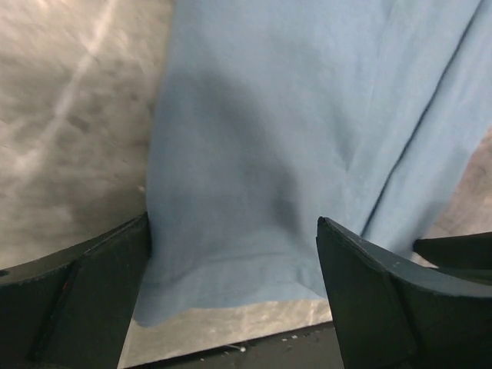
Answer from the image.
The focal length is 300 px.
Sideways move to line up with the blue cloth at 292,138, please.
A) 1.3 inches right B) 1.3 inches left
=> A) 1.3 inches right
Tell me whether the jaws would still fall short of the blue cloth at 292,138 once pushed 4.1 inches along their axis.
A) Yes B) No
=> B) No
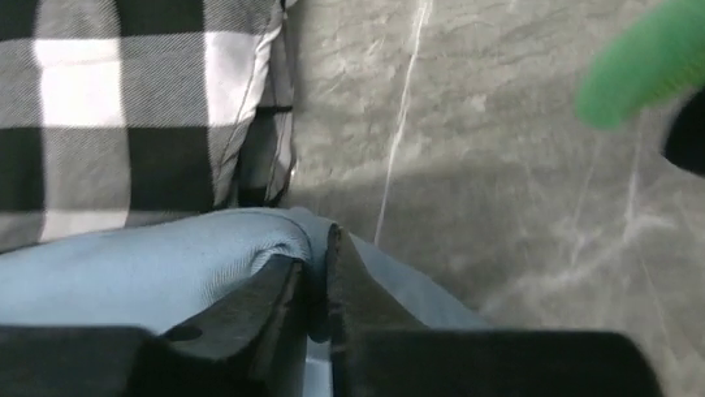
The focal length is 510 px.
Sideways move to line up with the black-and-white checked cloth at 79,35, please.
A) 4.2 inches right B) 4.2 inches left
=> B) 4.2 inches left
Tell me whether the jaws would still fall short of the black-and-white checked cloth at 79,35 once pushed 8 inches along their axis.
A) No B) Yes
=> A) No
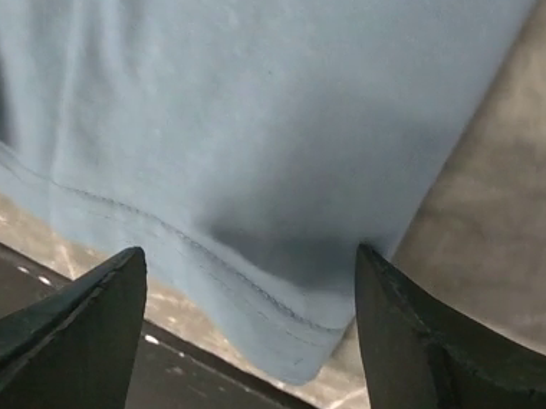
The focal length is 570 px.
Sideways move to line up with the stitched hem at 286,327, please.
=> 0.4 inches right
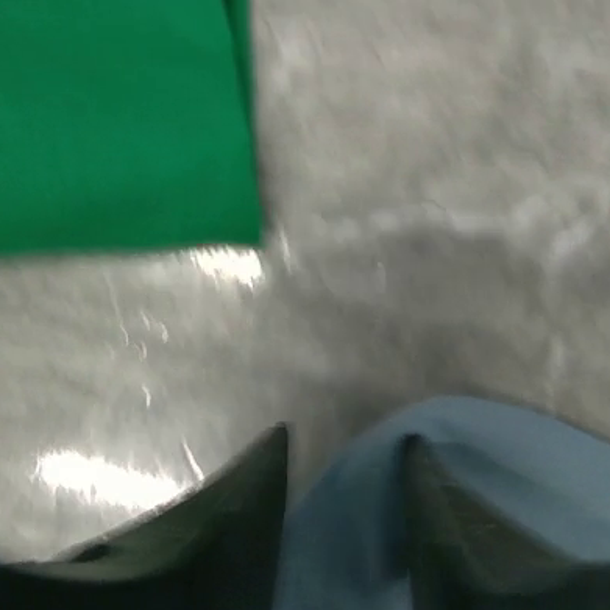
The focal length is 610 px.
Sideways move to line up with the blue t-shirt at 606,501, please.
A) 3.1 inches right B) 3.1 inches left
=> A) 3.1 inches right
